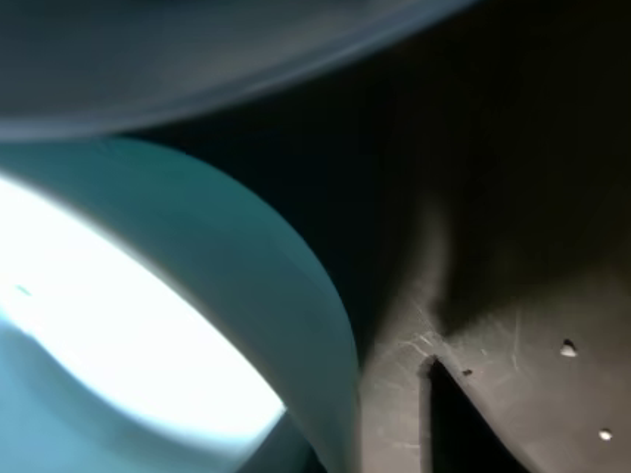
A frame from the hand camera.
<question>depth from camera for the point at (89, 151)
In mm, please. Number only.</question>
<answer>90</answer>
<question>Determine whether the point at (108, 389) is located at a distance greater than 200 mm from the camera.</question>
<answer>Nope.</answer>
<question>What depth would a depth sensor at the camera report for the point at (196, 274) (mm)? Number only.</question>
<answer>78</answer>
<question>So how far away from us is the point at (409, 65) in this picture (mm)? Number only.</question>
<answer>82</answer>
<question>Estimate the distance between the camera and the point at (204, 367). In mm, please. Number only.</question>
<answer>124</answer>
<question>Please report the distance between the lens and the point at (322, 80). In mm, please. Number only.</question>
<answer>87</answer>
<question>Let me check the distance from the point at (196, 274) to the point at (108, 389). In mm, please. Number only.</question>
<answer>78</answer>
